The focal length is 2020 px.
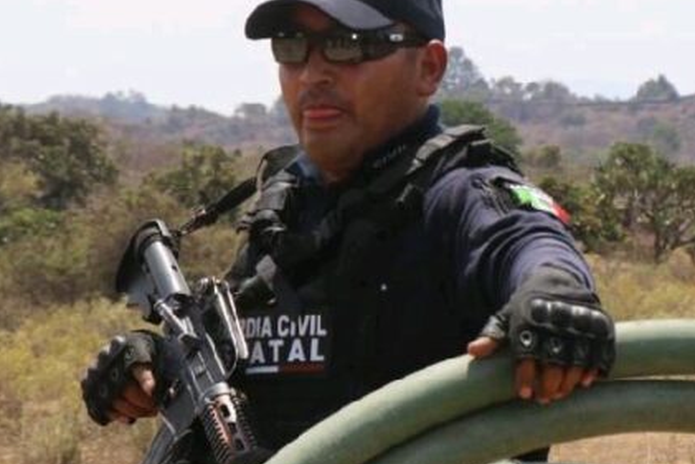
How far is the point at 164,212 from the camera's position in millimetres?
23283

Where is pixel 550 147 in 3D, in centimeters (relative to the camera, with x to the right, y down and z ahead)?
(453, -187, 4516)

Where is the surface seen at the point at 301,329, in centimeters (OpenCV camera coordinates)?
(-7, 14, 294)

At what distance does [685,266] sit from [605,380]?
21.7 meters

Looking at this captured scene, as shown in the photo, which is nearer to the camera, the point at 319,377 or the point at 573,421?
the point at 573,421

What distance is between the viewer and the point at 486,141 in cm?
293

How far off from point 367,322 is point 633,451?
24.5ft

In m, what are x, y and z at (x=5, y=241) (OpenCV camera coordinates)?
(-4.19, 0.13, 25.04)

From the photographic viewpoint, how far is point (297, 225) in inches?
121

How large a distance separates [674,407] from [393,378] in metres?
0.52

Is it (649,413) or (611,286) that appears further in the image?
(611,286)

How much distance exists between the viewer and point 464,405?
7.91 ft

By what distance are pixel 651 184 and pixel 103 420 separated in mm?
23699

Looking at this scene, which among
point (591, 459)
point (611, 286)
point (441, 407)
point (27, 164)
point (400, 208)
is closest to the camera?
point (441, 407)

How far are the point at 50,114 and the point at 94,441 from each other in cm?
2336

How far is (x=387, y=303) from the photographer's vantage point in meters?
2.89

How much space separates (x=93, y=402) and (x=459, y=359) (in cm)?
89

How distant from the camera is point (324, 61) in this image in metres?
2.93

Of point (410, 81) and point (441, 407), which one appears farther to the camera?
point (410, 81)

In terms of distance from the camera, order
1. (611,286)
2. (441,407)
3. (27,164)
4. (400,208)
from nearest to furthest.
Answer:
(441,407)
(400,208)
(611,286)
(27,164)

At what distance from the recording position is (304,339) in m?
2.94

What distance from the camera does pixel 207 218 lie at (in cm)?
335

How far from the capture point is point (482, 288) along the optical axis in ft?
9.07
